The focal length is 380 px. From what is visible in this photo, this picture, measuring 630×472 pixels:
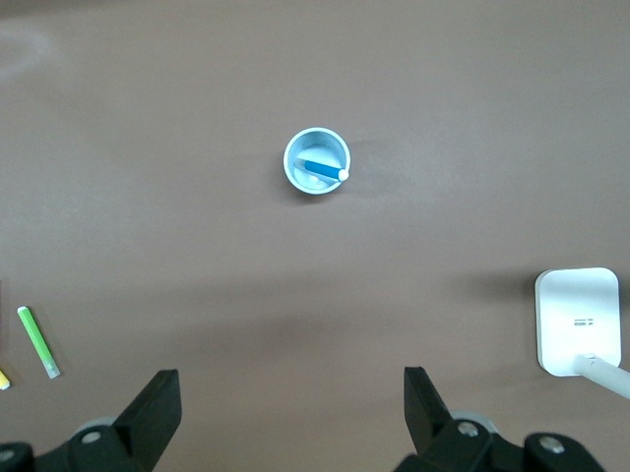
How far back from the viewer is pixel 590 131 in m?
0.584

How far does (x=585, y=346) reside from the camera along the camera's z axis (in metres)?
0.587

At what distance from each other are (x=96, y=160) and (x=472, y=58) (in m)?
0.627

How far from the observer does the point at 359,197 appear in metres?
0.608

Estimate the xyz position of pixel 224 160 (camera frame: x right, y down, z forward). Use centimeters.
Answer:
(-15.0, -12.5, 61.7)

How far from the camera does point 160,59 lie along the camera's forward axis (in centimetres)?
61.4

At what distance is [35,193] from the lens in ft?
2.091

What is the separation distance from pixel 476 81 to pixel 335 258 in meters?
0.354

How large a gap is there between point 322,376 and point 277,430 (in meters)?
0.122

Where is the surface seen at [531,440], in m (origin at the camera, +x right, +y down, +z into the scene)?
(0.056, 0.053, 0.099)

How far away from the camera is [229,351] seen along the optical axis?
633mm

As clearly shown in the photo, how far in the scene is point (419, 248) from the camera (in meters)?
0.608

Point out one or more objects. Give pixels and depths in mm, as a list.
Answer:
- blue cup [292,156]: 563 mm
- blue marker [322,170]: 535 mm

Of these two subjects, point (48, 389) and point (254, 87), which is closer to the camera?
point (254, 87)

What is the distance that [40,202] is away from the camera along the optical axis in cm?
63.8

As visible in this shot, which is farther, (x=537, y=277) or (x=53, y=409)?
(x=53, y=409)

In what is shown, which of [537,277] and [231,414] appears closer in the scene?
[537,277]
